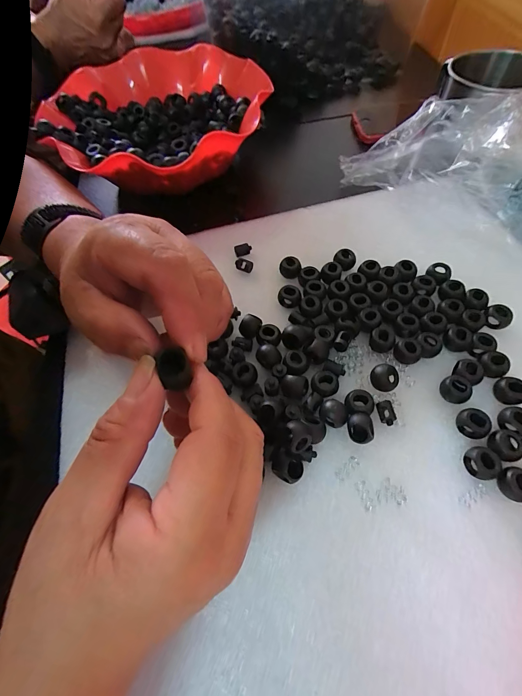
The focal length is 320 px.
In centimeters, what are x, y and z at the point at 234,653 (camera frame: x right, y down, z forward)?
(-1.3, 14.7, 15.6)

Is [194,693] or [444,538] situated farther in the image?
[444,538]

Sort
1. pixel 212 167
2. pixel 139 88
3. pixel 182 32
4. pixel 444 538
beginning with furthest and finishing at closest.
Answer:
1. pixel 182 32
2. pixel 139 88
3. pixel 212 167
4. pixel 444 538

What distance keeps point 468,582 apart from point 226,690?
5.01 inches

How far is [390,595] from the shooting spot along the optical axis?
0.535 ft

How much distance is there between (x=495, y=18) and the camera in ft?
1.228

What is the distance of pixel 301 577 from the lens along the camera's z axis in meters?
0.170

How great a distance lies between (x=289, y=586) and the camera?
0.169 meters

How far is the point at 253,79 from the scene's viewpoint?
34.1 cm

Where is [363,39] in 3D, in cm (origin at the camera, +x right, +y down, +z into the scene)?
(13.8, -41.7, 43.9)

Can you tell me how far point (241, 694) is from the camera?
0.150 m

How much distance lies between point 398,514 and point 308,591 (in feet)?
0.205

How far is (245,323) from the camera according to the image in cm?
23.5

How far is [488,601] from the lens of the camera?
160 mm

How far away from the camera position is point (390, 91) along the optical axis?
1.408 feet

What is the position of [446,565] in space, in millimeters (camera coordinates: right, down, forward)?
(95, 112, 167)

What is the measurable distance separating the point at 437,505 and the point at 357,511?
0.145 ft

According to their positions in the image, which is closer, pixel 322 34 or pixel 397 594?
pixel 397 594

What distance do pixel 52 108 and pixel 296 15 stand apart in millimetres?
361

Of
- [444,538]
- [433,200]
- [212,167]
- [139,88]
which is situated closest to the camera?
[444,538]

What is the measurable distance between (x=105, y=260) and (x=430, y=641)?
230mm

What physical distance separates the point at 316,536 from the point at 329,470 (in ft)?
0.116

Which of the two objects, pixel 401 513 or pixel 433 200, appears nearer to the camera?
pixel 401 513
